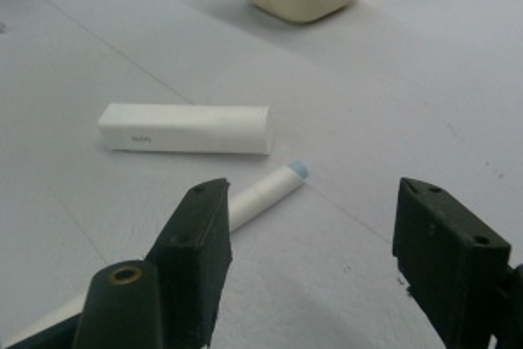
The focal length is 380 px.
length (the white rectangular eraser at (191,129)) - 8.8 centimeters
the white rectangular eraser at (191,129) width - 2.4 centimeters
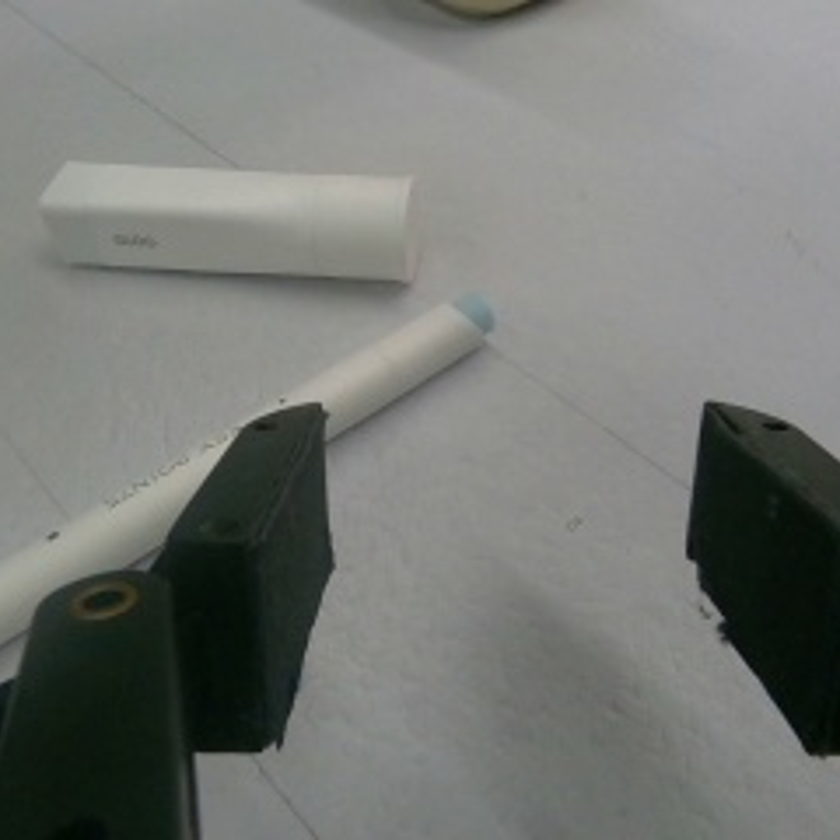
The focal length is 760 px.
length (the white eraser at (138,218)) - 8.7 centimeters
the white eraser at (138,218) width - 2.3 centimeters
